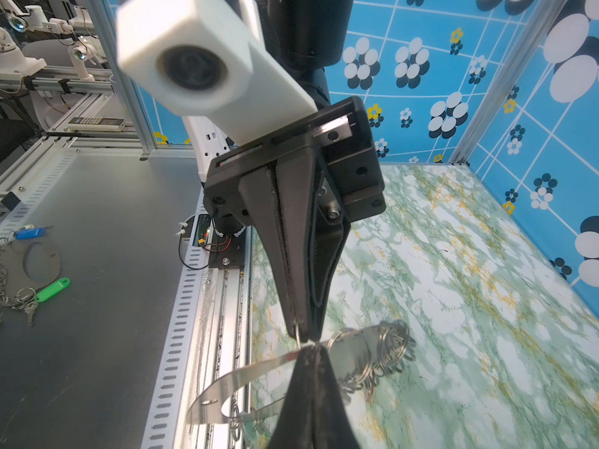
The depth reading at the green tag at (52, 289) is 46 centimetres.
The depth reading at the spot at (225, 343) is 43 centimetres.
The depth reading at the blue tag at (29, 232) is 52 centimetres.
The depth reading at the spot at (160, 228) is 57 centimetres.
